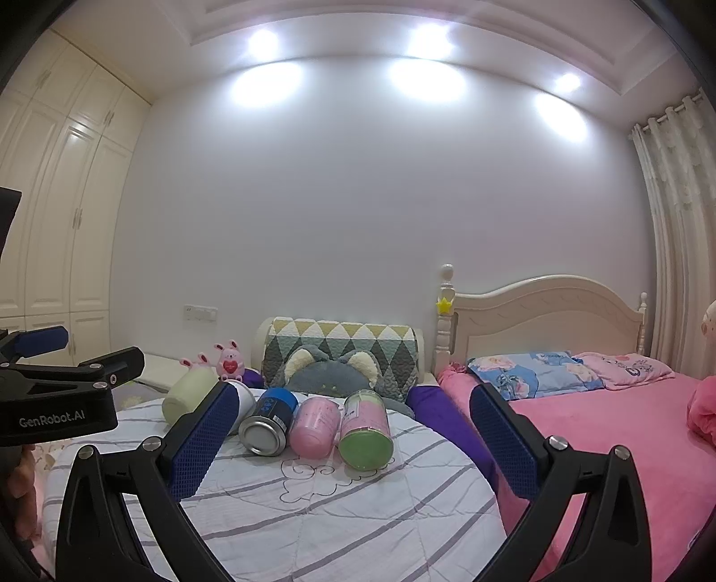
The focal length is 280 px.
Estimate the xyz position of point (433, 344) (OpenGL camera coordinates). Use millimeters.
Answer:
(391, -181, -1298)

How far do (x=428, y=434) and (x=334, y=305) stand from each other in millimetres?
978

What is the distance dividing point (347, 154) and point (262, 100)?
27.36 inches

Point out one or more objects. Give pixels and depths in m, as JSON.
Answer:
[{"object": "green cup", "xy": [188, 396], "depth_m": 0.345}]

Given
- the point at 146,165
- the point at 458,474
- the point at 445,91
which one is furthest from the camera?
the point at 146,165

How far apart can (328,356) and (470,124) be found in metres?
1.438

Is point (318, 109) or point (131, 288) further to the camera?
point (131, 288)

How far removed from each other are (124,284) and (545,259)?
2636mm

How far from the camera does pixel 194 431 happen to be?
74 mm

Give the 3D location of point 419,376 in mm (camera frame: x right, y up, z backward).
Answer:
(276, -291, -1103)

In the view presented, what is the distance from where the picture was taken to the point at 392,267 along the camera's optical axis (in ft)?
4.232

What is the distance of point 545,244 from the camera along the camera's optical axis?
1.222 m

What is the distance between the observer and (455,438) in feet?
2.092

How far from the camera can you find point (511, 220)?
4.026 feet

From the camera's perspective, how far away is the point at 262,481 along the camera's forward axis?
10.06 inches

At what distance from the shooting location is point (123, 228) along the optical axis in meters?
1.376

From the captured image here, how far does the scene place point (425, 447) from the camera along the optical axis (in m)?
0.347

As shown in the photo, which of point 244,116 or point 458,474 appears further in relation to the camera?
point 244,116
